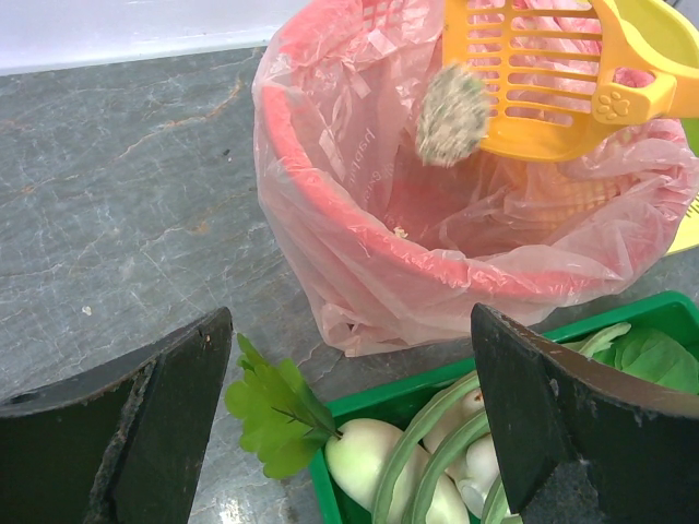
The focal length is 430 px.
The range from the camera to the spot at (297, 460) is 0.26 m.
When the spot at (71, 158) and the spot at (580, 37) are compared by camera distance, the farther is the spot at (71, 158).
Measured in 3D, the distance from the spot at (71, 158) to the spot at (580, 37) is 0.48 m.
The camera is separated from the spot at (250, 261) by 0.42 m.
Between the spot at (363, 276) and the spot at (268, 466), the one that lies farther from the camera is the spot at (268, 466).
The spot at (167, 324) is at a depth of 0.38 m.
